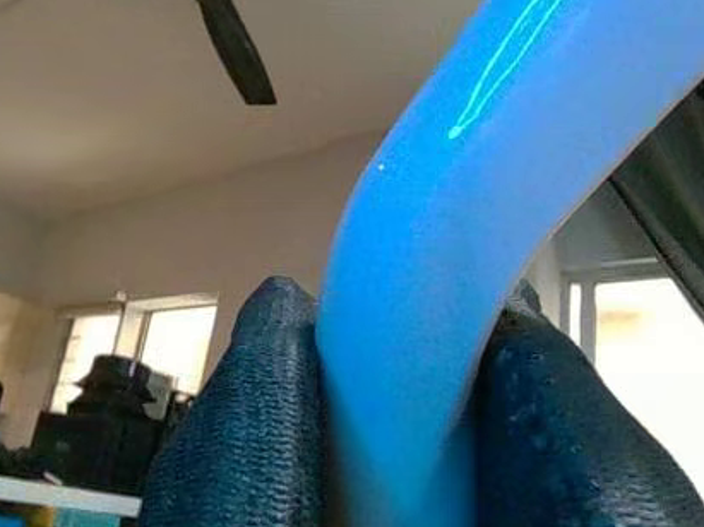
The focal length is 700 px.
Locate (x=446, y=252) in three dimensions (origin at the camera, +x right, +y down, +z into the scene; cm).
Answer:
(1.0, -0.1, 7.4)

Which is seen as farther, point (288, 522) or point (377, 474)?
point (377, 474)

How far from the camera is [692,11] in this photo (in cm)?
7.2

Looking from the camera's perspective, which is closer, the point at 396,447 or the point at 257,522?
the point at 257,522

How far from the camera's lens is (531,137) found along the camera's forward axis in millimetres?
73

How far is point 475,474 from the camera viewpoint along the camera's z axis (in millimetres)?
78

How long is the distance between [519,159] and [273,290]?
0.114ft

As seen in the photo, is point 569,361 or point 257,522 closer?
point 257,522

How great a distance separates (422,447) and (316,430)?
14 mm

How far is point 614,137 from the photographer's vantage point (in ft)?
0.251

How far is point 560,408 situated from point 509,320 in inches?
0.68

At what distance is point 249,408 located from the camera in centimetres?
6.5

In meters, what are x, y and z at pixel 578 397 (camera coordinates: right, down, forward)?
(0.023, 0.013, 0.070)

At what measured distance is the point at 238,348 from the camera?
76 millimetres

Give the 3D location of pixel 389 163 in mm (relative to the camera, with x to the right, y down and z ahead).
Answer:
(4, -11, 77)

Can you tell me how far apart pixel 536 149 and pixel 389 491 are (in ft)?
0.133

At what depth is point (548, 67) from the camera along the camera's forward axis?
0.072 m

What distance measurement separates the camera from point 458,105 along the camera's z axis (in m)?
0.074

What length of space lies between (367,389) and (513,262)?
0.021m

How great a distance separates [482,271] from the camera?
7.5cm
